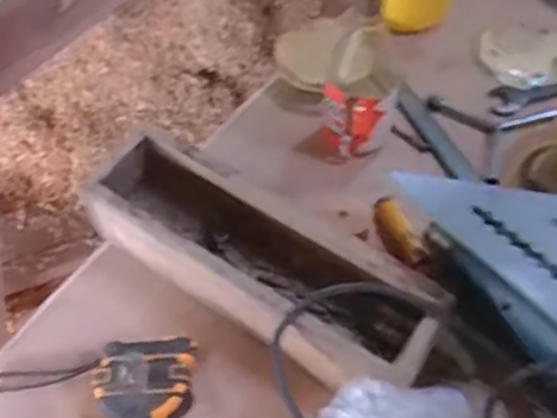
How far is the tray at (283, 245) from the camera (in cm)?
61.9
